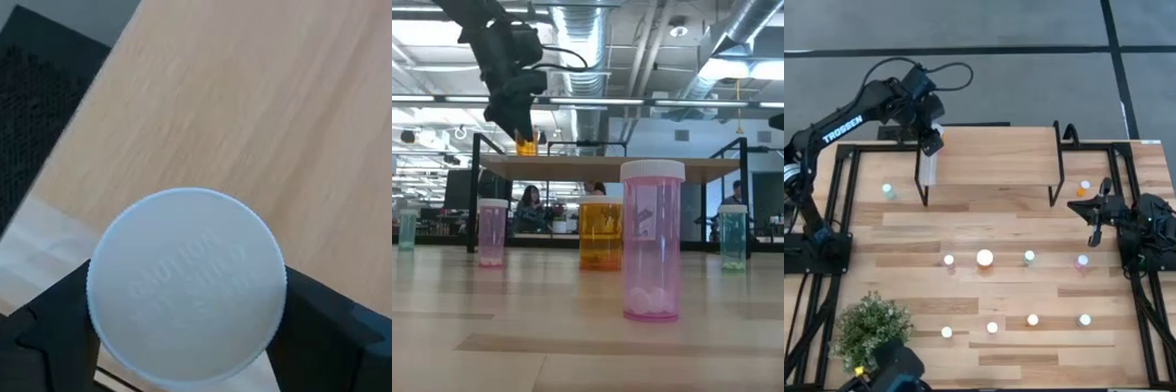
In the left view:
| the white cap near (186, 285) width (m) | 0.04 |
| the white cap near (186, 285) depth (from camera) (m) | 0.08 |
